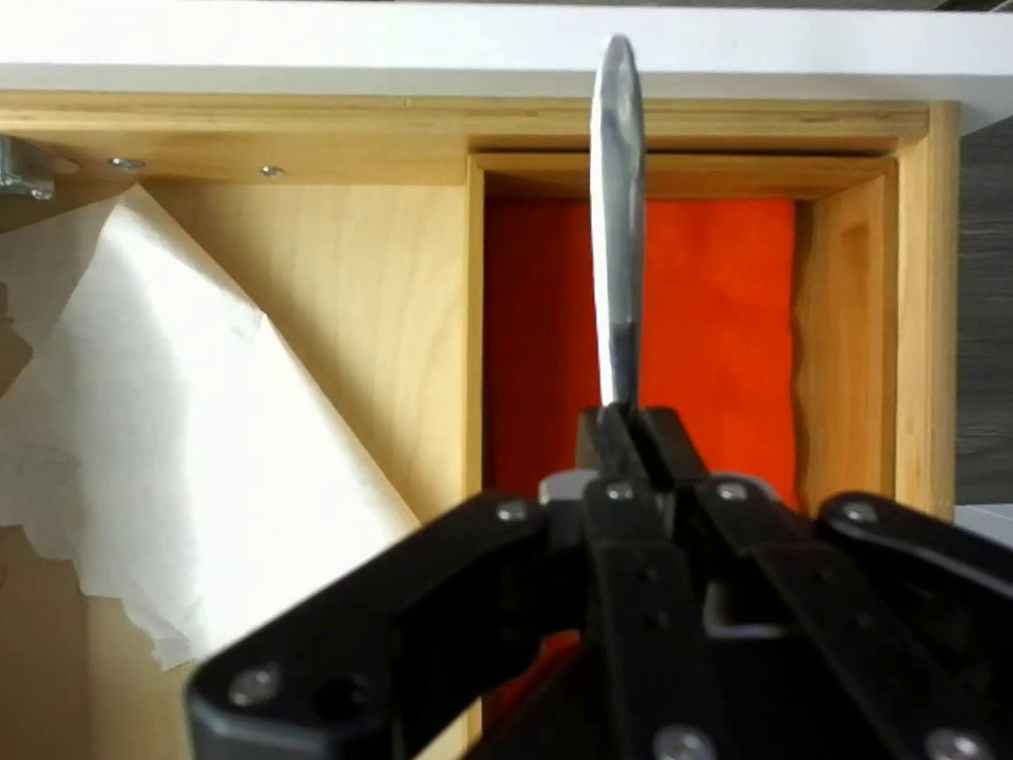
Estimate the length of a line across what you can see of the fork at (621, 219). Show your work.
True span ≈ 1.1 cm
Edge pixels: (591, 219), (644, 219)
Apparent span = 644 - 591 = 53 px
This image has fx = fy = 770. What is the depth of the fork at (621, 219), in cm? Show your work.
Distance from the camera = focal length * true span / apparent span = 770 * 1.1 / 53 = 16.0 cm
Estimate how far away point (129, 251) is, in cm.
30.5
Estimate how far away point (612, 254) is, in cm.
15.9
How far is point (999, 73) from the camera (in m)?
0.24
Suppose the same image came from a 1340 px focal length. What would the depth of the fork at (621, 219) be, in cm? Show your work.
Distance from the camera = focal length * true span / apparent span = 1340 * 1.1 / 53 = 27.8 cm
